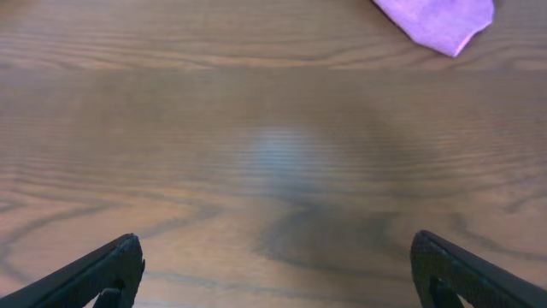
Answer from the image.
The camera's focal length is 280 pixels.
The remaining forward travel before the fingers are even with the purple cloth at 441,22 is 0.296 m.
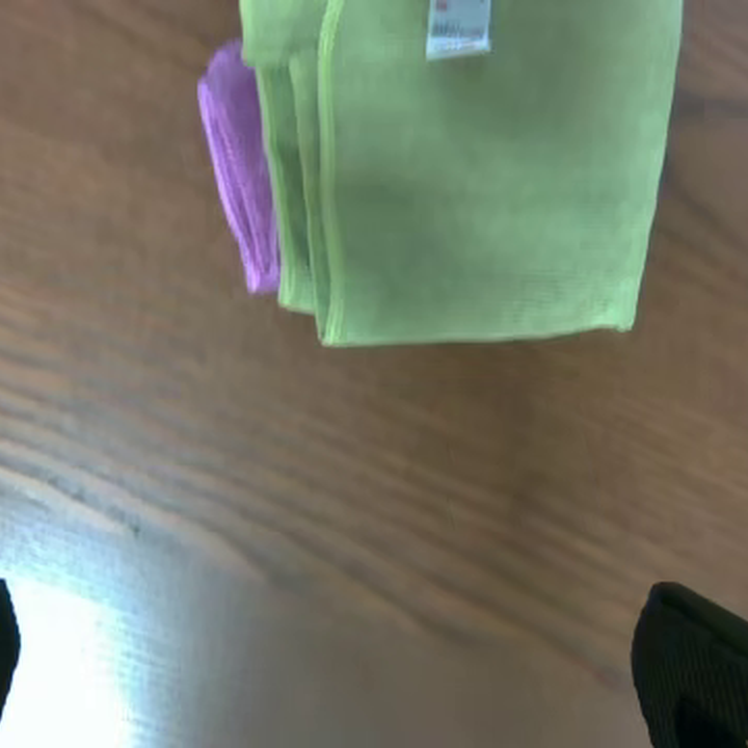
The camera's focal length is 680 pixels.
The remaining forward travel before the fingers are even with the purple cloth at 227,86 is 0.195 m.
